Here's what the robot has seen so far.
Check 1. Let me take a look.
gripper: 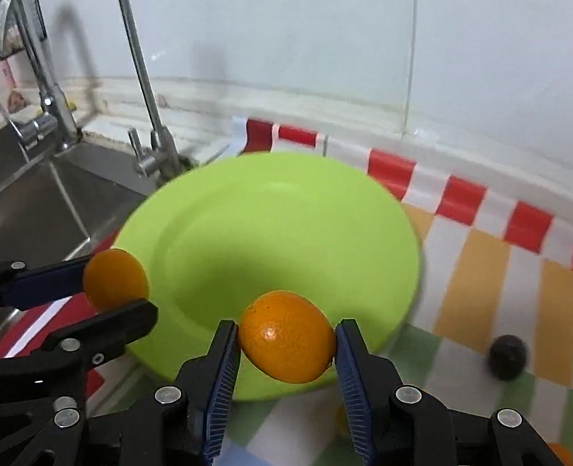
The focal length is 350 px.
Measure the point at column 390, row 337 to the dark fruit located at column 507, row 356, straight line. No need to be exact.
0.07 meters
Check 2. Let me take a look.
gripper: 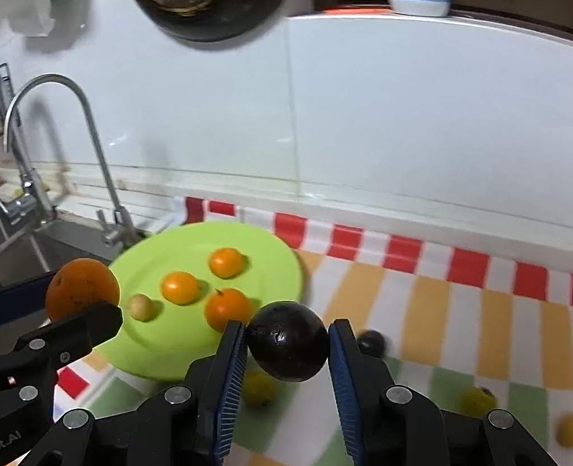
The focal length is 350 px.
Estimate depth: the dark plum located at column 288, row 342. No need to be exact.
0.11 meters
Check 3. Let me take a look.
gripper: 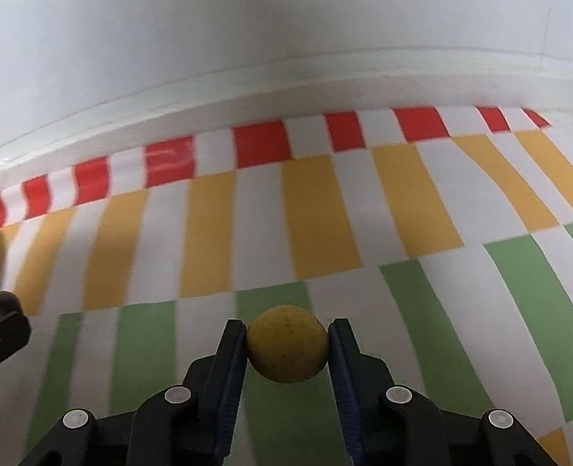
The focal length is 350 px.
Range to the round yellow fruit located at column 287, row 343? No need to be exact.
0.10 meters
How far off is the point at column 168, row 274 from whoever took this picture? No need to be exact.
0.20 meters
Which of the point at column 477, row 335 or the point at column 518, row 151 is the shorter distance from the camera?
the point at column 477, row 335
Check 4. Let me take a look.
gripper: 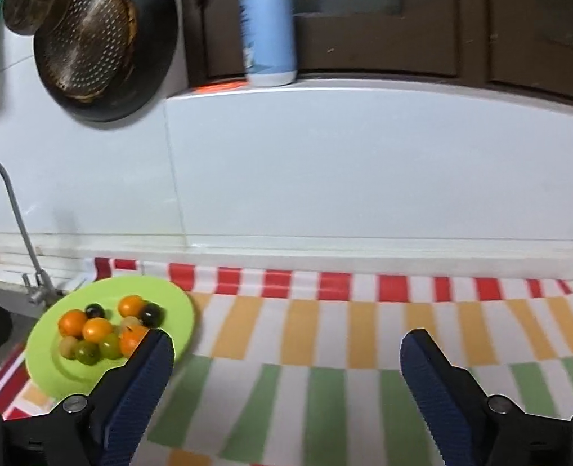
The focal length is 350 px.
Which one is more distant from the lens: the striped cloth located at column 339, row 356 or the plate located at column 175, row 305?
the plate
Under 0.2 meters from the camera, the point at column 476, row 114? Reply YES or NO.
NO
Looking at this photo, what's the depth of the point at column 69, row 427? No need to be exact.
0.06 meters
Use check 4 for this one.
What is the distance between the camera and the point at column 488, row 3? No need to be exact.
0.33 meters
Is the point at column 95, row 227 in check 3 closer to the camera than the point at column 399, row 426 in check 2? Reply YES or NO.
NO
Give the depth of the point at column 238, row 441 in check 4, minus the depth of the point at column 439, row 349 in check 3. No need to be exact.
0.11 meters
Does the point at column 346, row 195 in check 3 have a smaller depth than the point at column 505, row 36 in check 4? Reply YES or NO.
YES
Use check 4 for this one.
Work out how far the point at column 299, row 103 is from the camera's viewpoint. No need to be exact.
0.37 meters
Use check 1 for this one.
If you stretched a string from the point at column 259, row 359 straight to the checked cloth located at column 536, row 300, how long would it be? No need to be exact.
0.21 meters
